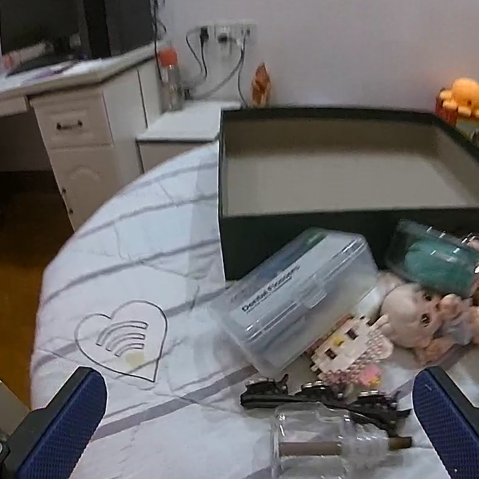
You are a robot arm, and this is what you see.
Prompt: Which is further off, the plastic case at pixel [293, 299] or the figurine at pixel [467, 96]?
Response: The figurine.

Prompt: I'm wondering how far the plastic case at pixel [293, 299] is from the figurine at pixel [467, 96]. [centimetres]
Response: 124.4 cm.

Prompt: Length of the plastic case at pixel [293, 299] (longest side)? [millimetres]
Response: 87 mm.

